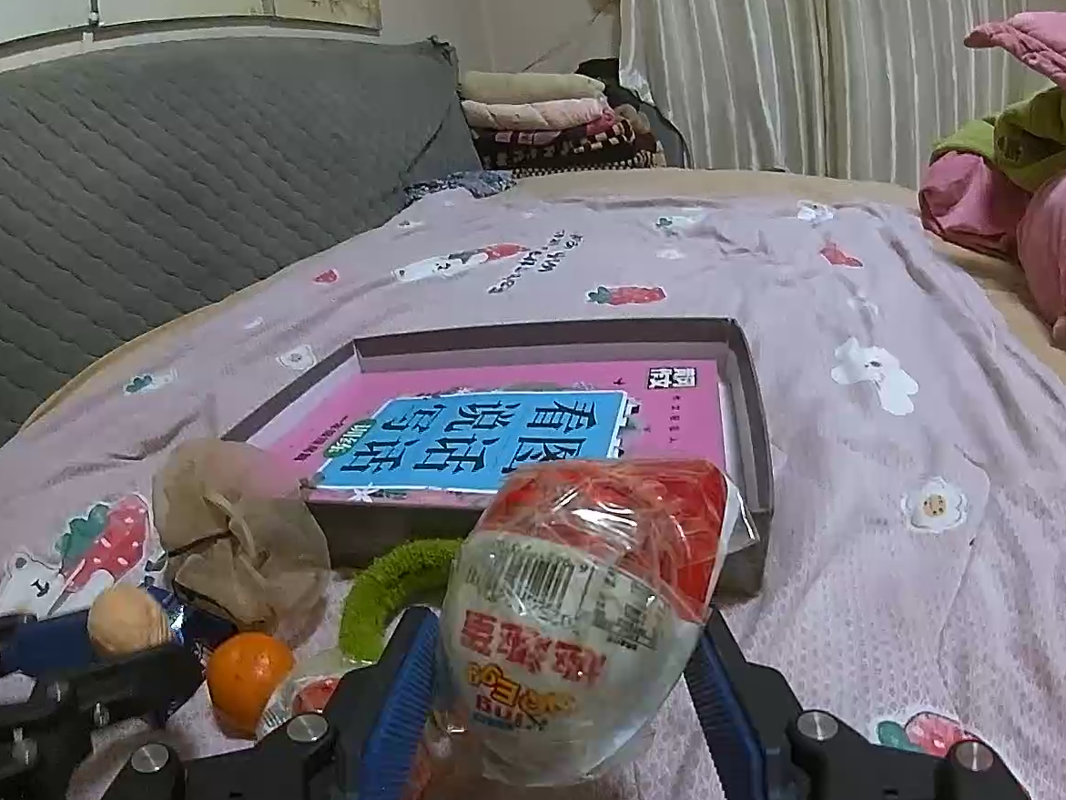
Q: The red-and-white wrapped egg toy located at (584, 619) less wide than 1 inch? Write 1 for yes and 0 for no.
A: 0
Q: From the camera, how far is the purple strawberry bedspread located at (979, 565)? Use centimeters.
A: 19.0 centimeters
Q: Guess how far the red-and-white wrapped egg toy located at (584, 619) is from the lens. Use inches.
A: 3.6 inches
